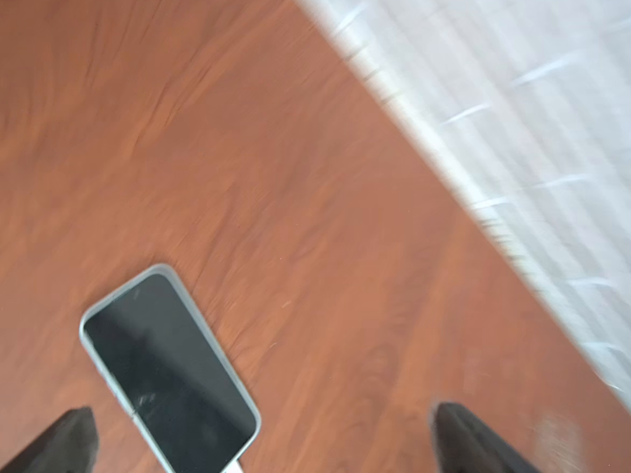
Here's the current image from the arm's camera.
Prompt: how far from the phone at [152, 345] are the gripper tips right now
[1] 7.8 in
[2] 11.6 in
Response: 1

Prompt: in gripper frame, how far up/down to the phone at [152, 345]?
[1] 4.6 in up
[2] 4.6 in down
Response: 2

